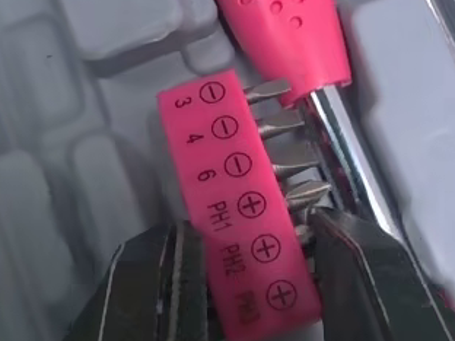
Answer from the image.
How long is the pink bit strip at x=219, y=155 physically, in inches? No need to be exact. Just the number.
Answer:
2
Depth to the pink bit strip at x=219, y=155, please. (Unit: inches) No need to be exact. Just the number.
Answer:
4
